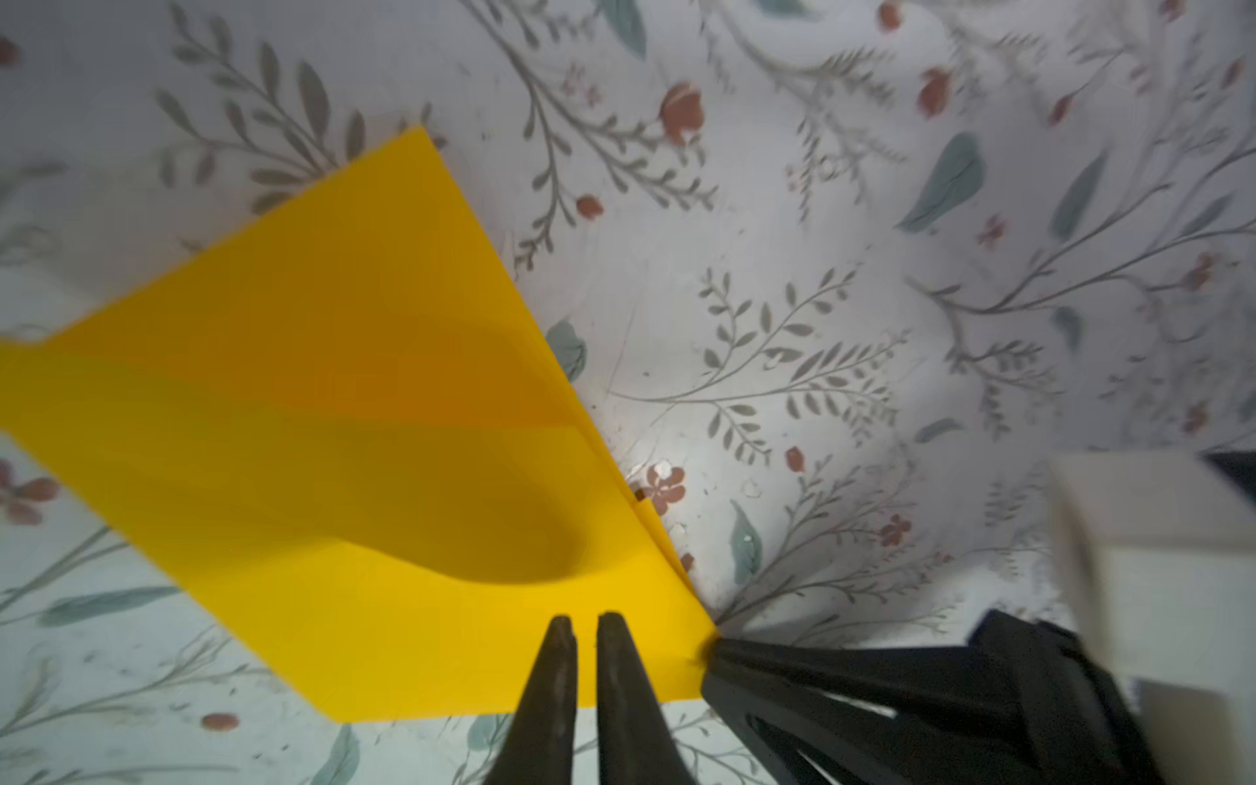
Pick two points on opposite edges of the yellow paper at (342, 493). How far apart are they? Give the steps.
Physical span ≈ 13.3 cm
Endpoints: (198, 256), (476, 713)
Apparent span = √((476 - 198)² + (713 - 256)²) = 535 px
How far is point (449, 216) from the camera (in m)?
0.095
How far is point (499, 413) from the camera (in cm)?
11.1
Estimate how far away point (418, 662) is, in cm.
12.5
